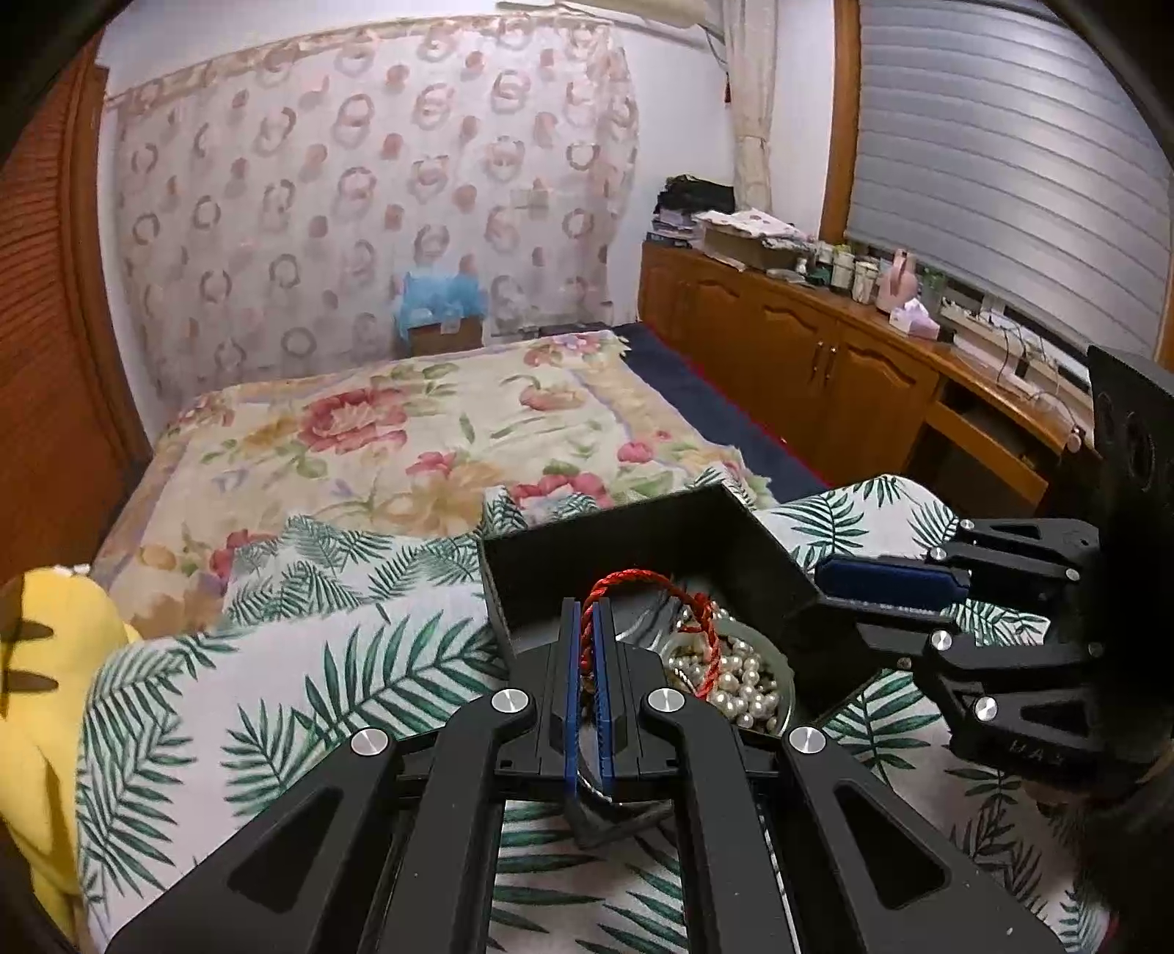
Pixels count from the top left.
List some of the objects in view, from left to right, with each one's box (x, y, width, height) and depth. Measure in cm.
1. cardboard box: [396, 317, 87, 40]; 157.7 cm
2. black bag: [657, 175, 78, 39]; 163.0 cm
3. cardboard box: [702, 224, 97, 48]; 149.3 cm
4. glass jar: [830, 247, 25, 48]; 136.8 cm
5. glass jar: [852, 258, 28, 47]; 123.0 cm
6. pink bottle: [876, 250, 42, 63]; 110.0 cm

